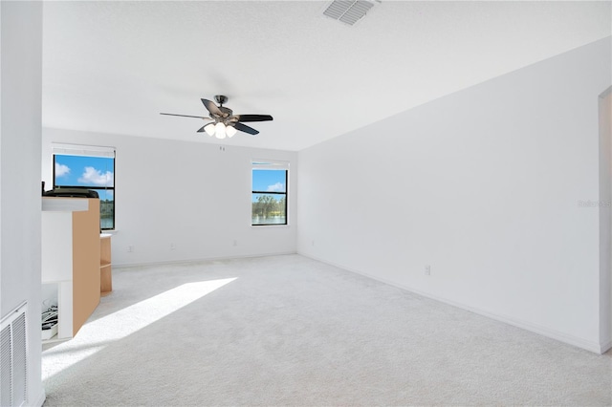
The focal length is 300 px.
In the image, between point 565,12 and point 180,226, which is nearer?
point 565,12

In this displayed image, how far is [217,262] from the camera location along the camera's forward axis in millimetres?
5996

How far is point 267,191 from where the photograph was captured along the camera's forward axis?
698cm

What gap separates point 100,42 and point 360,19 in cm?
202

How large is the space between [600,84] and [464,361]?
7.86 feet

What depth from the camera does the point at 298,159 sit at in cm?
710

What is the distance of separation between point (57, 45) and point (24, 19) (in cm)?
110

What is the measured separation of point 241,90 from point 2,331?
2.79 m

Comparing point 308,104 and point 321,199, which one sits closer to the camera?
point 308,104

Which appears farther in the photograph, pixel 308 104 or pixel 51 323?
pixel 308 104

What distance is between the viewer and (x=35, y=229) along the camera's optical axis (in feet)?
5.62

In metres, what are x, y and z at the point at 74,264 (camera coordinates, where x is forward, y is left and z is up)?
(2.59, 1.98, -0.52)

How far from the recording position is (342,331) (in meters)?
2.76

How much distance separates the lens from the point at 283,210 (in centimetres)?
714

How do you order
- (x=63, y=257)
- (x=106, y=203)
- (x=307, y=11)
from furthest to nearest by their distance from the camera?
(x=106, y=203) → (x=63, y=257) → (x=307, y=11)

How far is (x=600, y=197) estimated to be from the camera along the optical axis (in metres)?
2.40

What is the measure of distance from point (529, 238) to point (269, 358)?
254 cm

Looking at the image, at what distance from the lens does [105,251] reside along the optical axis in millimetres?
4137

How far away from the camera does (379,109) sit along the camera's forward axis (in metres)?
4.08

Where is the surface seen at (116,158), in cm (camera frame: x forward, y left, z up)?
(547, 342, 82)

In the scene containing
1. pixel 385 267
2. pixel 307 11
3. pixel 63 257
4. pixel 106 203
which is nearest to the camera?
pixel 307 11

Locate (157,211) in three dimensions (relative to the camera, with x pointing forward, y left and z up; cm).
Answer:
(580, 284, -16)

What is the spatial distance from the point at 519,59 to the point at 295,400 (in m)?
3.24
